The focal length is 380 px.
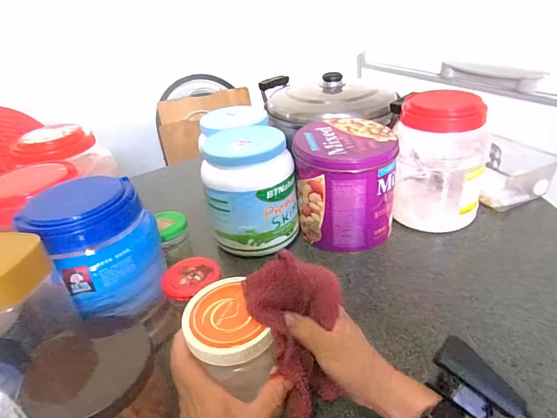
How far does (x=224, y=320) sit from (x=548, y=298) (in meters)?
0.40

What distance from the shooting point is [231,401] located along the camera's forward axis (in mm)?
314

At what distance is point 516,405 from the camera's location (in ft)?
1.00

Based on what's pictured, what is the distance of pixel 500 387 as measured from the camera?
0.31 m

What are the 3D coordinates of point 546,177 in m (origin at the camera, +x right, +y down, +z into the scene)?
(0.447, -0.053, 0.641)

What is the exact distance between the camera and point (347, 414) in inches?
14.96

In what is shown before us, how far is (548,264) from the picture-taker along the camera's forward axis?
20.28 inches

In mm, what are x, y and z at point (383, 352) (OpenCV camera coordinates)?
(119, 163, 436)

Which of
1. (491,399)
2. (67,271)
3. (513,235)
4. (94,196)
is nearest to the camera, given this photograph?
(491,399)

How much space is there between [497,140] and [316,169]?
1.332 feet

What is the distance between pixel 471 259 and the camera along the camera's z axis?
0.55 meters

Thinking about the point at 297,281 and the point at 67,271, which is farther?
the point at 67,271

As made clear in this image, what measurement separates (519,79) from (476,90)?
0.434ft

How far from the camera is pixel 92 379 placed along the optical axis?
39.3cm

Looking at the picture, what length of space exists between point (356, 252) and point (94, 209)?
1.214ft

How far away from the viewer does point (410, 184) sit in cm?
60.0

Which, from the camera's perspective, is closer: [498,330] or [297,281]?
[297,281]

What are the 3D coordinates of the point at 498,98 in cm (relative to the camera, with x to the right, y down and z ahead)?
(63.7, -31.9, 111.1)

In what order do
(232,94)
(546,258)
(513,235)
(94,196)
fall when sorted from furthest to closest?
(232,94)
(513,235)
(546,258)
(94,196)

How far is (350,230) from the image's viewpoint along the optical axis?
56.5 centimetres

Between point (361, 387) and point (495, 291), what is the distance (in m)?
0.26

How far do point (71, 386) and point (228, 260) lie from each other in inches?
11.65

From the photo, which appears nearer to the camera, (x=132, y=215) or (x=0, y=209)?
(x=132, y=215)
